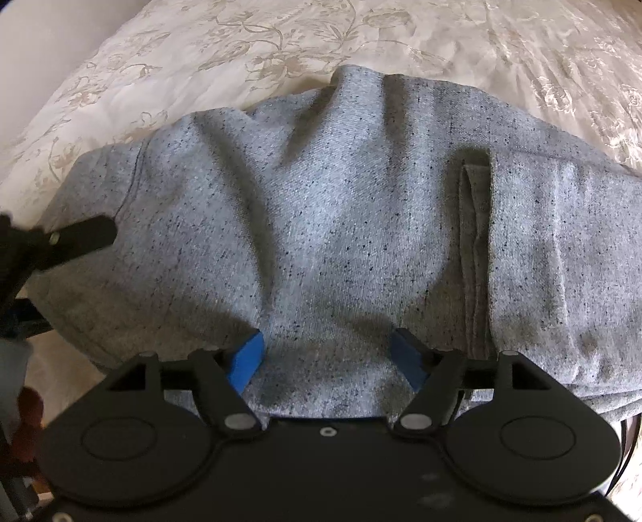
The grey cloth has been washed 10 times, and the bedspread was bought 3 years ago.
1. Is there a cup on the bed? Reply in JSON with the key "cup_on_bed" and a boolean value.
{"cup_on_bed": false}
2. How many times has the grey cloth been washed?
The grey cloth has been washed 10 times.
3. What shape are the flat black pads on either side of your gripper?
Round, like discs
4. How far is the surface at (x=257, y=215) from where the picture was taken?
Roughly 16.4 centimetres
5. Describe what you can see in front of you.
A grey speckled garment or cloth lies on a cream bedspread with a floral pattern, with part of it folded over on the right. My black gripper with blue tips reaches in from the bottom, and another black device and part of a hand show at the left edge.
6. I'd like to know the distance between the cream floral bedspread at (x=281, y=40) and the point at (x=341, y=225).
Roughly 23.8 centimetres
